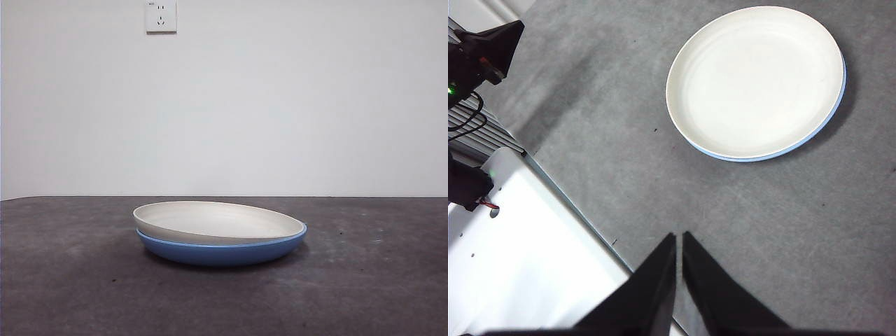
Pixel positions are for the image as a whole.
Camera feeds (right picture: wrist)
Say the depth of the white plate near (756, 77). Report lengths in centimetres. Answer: 39.3
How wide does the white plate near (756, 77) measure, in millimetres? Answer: 200
